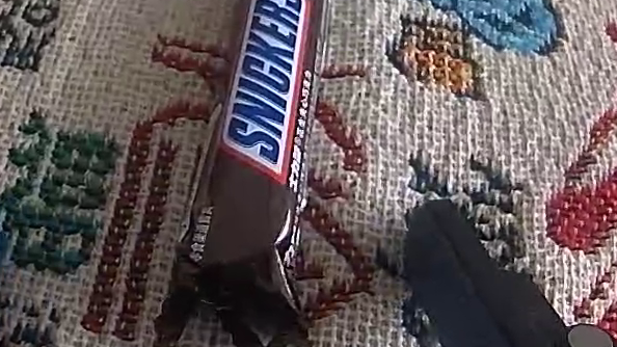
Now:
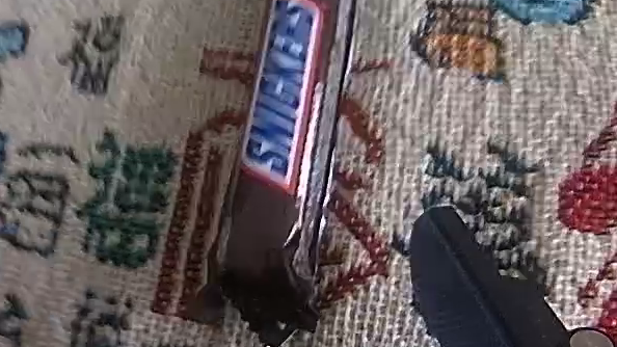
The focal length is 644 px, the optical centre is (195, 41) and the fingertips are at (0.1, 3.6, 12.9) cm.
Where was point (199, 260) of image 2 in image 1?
[147, 268]
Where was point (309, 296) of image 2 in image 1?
[297, 308]
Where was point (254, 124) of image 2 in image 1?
[238, 104]
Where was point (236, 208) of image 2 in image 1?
[212, 199]
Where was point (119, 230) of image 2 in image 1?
[45, 228]
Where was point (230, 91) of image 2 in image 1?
[186, 83]
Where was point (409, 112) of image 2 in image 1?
[390, 122]
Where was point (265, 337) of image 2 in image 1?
out of view
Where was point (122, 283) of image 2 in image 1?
[45, 291]
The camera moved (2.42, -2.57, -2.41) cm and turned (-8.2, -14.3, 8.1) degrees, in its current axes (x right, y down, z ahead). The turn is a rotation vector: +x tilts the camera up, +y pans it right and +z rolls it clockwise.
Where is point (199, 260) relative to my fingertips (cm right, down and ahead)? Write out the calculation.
In image 1: (147, 268)
Lens distortion: small
With the camera's turn undone = (147, 268) rotated by (8.2, 14.3, -8.1) degrees = (333, 165)
Parallax in x = 333 - 199 = 134 px
Pixels from centre = 333 - 195 = 138 px
Depth = (focal length * move right - pixels from centre * move ahead) / parallax = (644 * 2.42 - 138 * (-2.41)) / 134 = (1558.48 - (-332.58)) / 134 = 1891.06 / 134 = 14.1 cm
Right of the camera ~ 0.1 cm
Down from the camera ~ 5.0 cm
From the fingertips = (right, down, depth) - fingertips = (0.1, 5.0, 14.1) - (0.1, 3.6, 12.9) = (0.0, 1.4, 1.2) cm
Between the fingers? maybe
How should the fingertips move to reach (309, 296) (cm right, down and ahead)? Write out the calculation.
In image 1: (297, 308)
Lens distortion: large, but it mostly cancels out here
With the camera's turn undone = (297, 308) rotated by (8.2, 14.3, -8.1) degrees = (495, 193)
Parallax in x = 495 - 309 = 186 px
Pixels from centre = 495 - 195 = 300 px
Depth = (focal length * move right - pixels from centre * move ahead) / parallax = (644 * 2.42 - 300 * (-2.41)) / 186 = (1558.48 - (-723)) / 186 = 2281.48 / 186 = 12.3 cm
Right of the camera ~ 2.3 cm
Down from the camera ~ 5.2 cm
From the fingertips = (right, down, depth) - fingertips = (2.3, 5.2, 12.3) - (0.1, 3.6, 12.9) = (2.2, 1.6, -0.6) cm
Between the fingers? maybe
